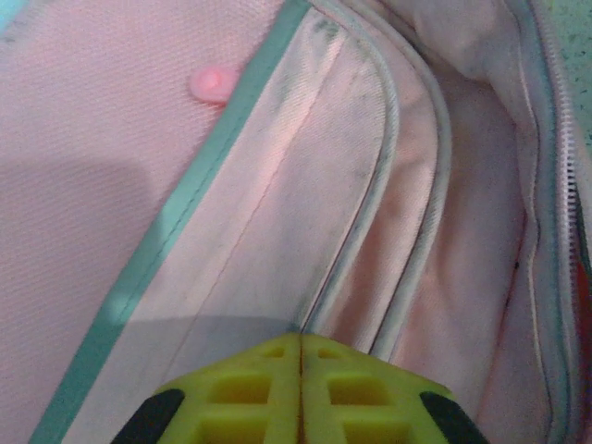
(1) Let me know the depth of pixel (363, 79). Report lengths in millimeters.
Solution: 109 mm
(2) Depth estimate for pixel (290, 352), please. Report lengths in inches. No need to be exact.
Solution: 3 in
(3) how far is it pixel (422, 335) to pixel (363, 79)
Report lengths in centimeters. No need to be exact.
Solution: 8 cm
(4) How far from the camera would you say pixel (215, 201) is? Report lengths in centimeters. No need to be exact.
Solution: 10 cm
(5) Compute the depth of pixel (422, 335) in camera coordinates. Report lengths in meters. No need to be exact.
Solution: 0.11 m
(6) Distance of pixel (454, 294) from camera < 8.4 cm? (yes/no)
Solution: No
